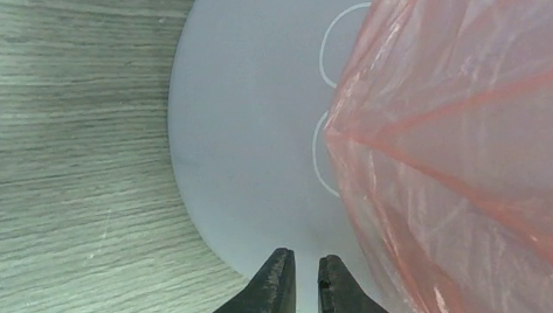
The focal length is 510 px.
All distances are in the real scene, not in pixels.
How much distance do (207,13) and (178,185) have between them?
0.073 m

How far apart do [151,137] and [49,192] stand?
4.5 cm

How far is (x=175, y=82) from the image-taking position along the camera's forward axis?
0.708ft

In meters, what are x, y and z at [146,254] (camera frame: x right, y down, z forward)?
(-0.055, 0.042, 0.217)

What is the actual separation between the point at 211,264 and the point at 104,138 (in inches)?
3.18

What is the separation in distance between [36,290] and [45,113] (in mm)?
64

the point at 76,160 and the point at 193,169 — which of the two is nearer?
the point at 76,160

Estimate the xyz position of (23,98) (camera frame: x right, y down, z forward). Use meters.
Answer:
(-0.085, -0.019, 0.178)

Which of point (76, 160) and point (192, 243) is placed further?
point (192, 243)

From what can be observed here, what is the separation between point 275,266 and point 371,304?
0.035 metres

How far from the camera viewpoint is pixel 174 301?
23.0 cm

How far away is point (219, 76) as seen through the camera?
0.701ft

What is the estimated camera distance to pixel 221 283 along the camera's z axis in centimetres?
24.8

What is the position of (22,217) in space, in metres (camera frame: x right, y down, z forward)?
(-0.088, 0.022, 0.181)

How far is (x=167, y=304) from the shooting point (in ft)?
0.747

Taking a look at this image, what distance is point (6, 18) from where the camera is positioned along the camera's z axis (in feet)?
0.563

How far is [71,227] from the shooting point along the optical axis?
0.635ft

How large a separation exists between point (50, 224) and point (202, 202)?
0.061 m

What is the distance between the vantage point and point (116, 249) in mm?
207

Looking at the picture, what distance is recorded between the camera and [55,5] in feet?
0.595
